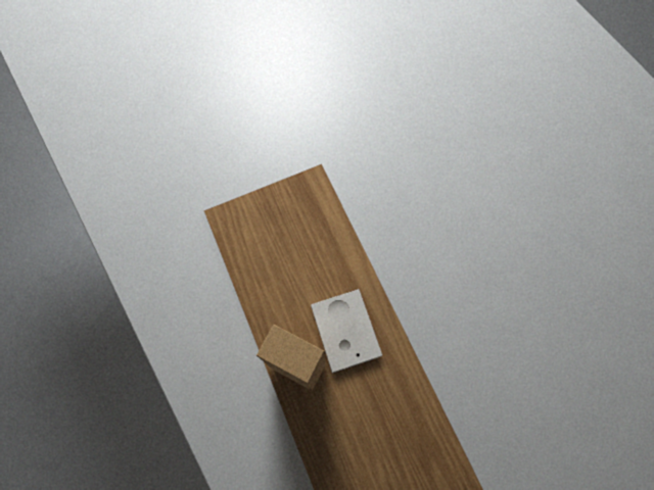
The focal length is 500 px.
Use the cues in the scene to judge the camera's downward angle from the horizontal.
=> 71°
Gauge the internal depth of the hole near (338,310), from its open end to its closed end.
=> 0.3cm
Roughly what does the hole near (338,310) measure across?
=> 3.4cm
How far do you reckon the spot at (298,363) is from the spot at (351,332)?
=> 17.7cm
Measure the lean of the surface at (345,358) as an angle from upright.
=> 90°
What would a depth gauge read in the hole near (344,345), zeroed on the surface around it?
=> 0.6cm
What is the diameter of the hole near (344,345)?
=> 1.7cm
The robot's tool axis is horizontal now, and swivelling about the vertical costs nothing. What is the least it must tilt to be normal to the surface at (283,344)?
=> 90°
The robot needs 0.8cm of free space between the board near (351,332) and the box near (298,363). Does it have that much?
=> no
